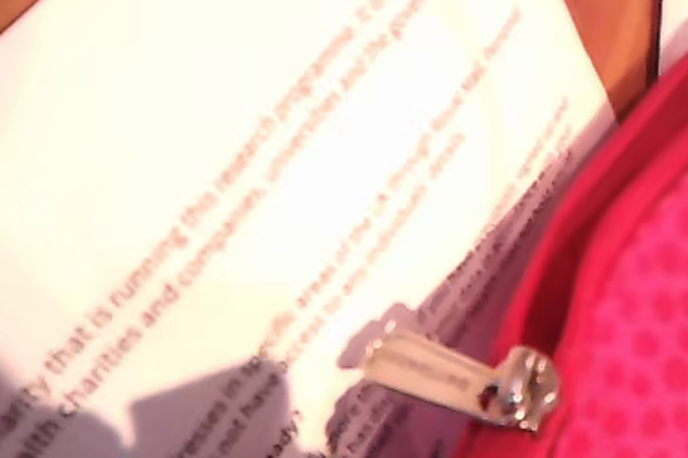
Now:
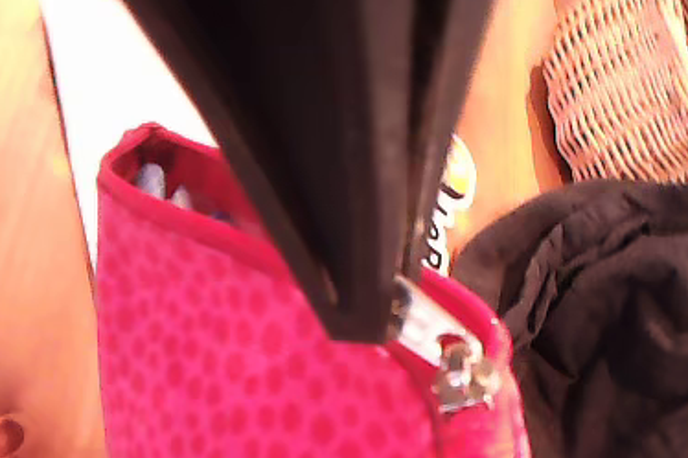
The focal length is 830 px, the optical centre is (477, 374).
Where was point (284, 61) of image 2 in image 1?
moved
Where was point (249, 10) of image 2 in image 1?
out of view
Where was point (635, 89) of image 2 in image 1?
out of view
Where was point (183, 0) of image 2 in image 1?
moved
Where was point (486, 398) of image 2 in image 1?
moved
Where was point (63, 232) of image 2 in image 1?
out of view
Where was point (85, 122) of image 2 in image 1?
out of view
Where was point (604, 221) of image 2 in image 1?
out of view
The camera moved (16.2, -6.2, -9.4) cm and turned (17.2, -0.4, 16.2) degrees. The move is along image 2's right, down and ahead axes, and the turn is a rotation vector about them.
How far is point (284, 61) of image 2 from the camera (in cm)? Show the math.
Match in image 1: it moved, so can't triangulate
Estimated depth ≈ 11.0 cm
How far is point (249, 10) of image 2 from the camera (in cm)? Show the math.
Match in image 1: out of view, so can't triangulate
Estimated depth ≈ 11.0 cm
